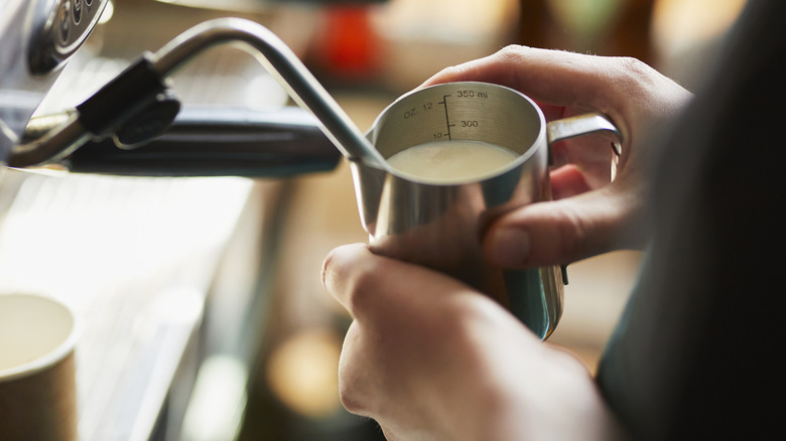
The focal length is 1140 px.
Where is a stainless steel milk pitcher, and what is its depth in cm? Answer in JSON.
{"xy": [468, 202], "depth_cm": 44.7}
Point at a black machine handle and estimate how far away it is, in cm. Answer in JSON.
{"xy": [218, 146], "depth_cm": 52.0}
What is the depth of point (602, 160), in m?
0.595
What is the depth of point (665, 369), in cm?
38.4
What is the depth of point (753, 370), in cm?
36.8
